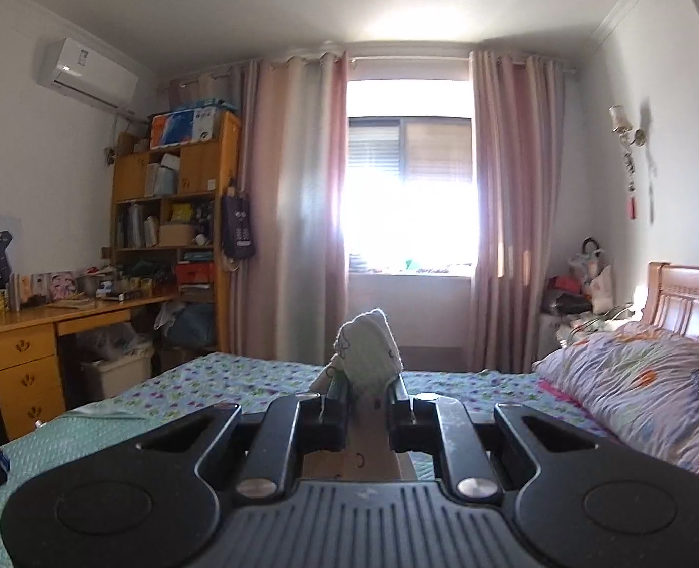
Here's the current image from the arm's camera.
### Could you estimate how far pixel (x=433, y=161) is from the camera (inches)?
98.2 in

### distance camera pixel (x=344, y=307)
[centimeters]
237.1 cm

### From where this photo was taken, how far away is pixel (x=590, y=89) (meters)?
1.928 m

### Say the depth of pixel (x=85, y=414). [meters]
0.910 m

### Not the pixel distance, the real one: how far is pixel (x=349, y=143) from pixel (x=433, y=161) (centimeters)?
60.5 cm

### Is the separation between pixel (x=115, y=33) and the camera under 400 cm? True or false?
true

